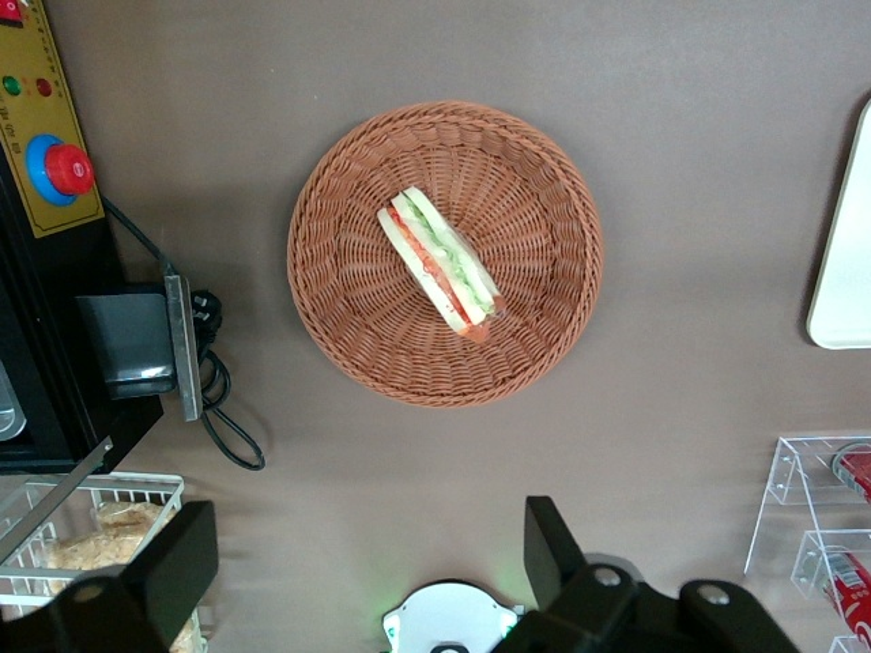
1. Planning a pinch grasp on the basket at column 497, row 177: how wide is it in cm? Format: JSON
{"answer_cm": 28.9}
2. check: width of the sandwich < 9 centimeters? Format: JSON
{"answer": true}
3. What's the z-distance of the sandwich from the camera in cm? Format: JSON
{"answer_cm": 44.9}
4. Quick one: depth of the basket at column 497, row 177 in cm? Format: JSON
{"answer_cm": 49.9}
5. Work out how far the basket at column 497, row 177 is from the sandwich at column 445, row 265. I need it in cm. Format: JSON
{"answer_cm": 11.4}
